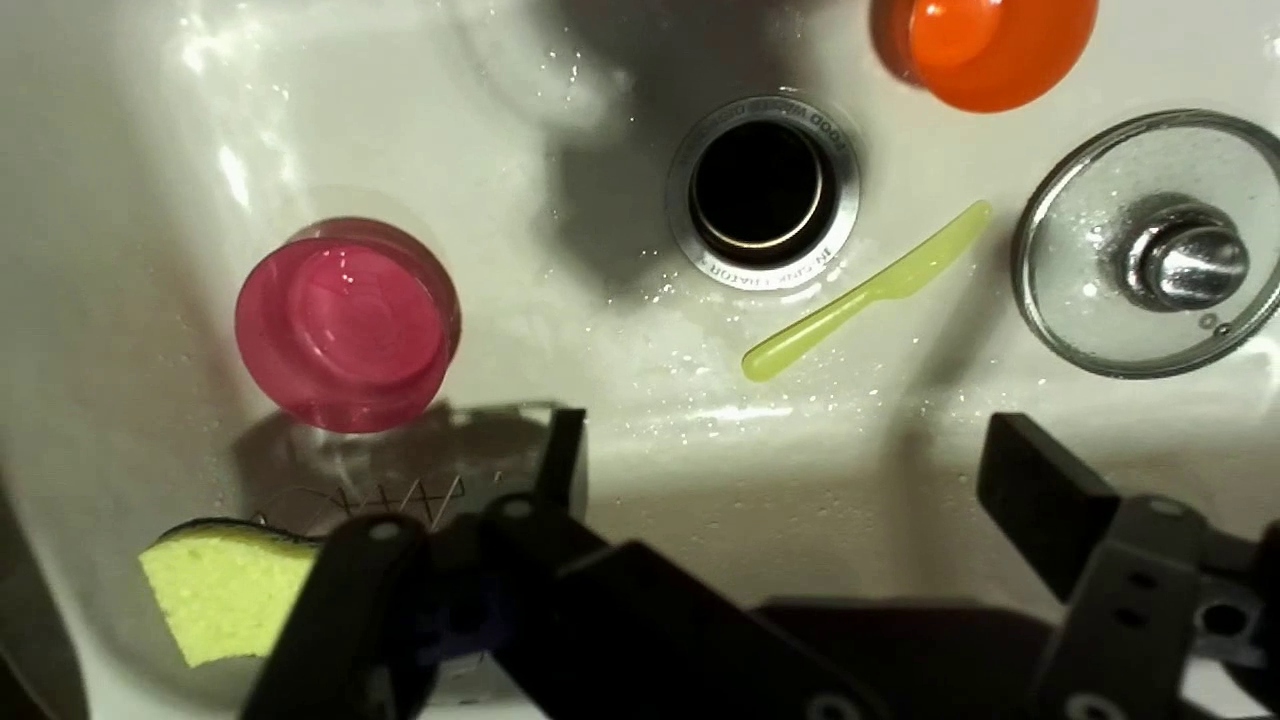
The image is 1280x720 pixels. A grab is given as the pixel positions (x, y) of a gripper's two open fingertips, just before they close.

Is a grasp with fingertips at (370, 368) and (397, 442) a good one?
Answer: Yes

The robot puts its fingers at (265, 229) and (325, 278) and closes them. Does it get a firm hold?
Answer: Yes

